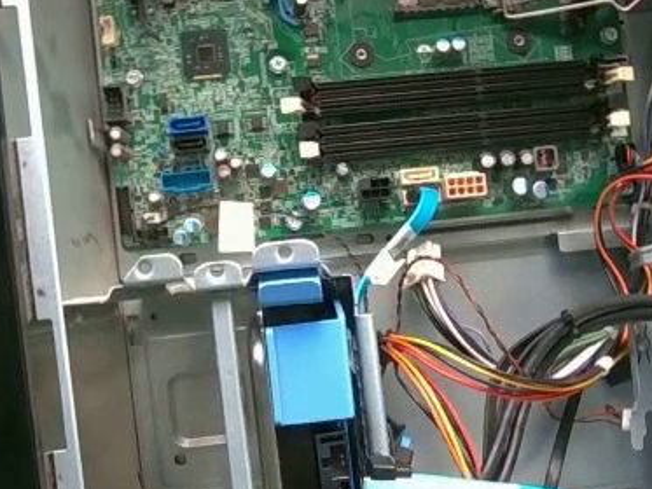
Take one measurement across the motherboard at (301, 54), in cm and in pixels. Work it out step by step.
True size ≈ 24.2 cm
Opposite edges: (100, 54), (621, 54)
Size in the image = 621 − 100 = 521 px
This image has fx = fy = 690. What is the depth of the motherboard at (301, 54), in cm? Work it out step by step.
Depth = focal length × true size / size in the image = 690 × 24.2 / 521 = 32.0 cm
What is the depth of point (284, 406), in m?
0.180
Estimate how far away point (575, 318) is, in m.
0.282
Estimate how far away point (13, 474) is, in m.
0.160
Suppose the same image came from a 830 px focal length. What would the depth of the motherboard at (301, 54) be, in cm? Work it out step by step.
Depth = focal length × true size / size in the image = 830 × 24.2 / 521 = 38.6 cm
